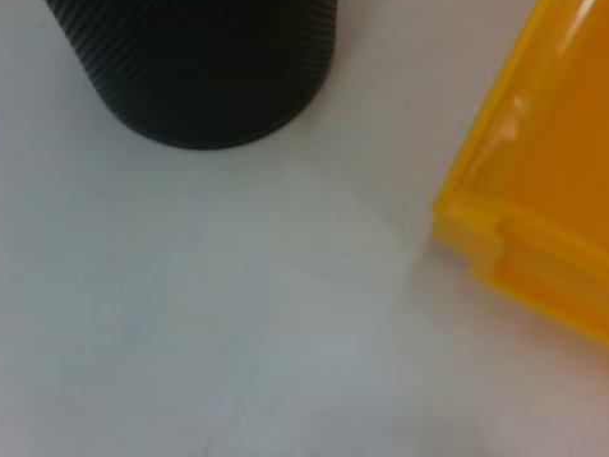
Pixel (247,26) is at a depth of 0.175 m.
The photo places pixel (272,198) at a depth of 0.229 m.
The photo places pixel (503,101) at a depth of 0.146 m.
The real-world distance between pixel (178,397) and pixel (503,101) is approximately 0.121 m.
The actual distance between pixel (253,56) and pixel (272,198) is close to 0.052 m.
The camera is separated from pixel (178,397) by 0.213 m.
